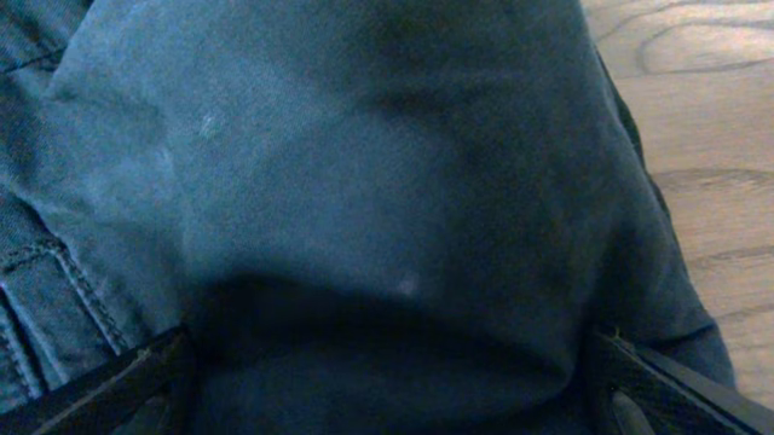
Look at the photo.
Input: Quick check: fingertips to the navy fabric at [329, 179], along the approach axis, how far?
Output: 1.2cm
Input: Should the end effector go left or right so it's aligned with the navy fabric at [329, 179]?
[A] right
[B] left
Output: [B] left
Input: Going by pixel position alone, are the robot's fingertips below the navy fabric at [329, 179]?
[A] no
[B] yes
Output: [B] yes
